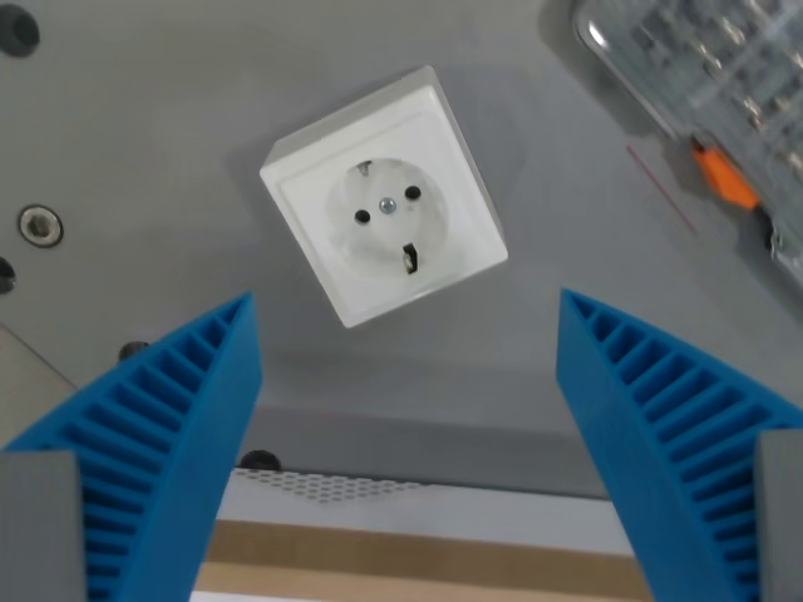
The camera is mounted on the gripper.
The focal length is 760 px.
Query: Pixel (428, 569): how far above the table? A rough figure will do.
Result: 54 mm.
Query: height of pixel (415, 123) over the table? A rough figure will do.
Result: 48 mm.
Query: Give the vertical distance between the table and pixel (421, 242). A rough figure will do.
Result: 38 mm.
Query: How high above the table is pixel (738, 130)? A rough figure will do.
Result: 18 mm.
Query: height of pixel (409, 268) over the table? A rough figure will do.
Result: 47 mm.
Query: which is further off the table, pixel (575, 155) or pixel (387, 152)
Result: Pixel (387, 152).
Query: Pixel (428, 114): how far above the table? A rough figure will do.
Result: 47 mm.
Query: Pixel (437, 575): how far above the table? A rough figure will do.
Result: 57 mm.
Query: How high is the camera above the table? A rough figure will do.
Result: 284 mm.
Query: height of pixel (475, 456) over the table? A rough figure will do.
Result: 0 mm.
